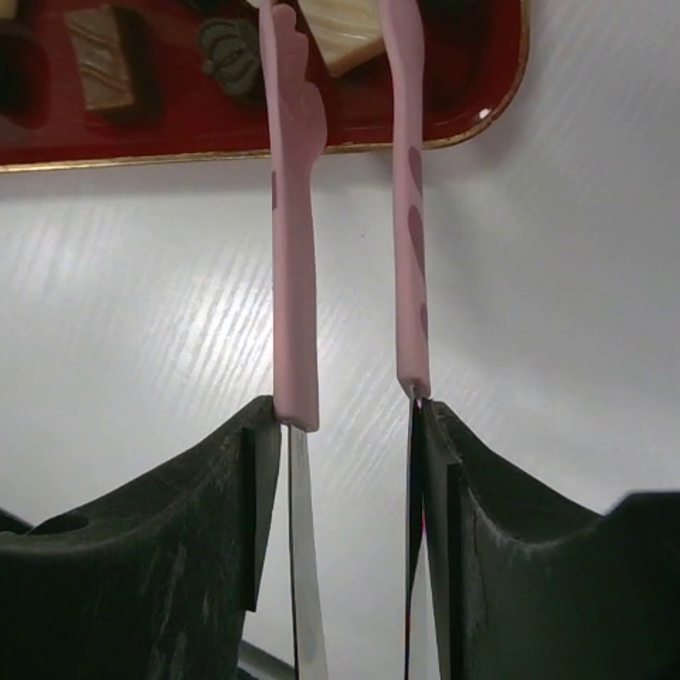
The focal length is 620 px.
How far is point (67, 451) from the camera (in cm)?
26.3
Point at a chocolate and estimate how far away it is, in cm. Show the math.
Position in the image: (98, 29)
Opposite edges: (79, 70), (141, 55)
Size in the image = sqrt((141 - 79)^2 + (70 - 55)^2) = 64 px
Real size: about 2.1 cm
Distance = focal length * real size / size in the image = 620 * 2.1 / 64 = 20.3 cm
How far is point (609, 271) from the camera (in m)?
0.22
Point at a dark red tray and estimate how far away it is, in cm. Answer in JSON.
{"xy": [47, 135], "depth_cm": 22.3}
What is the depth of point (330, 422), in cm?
24.5
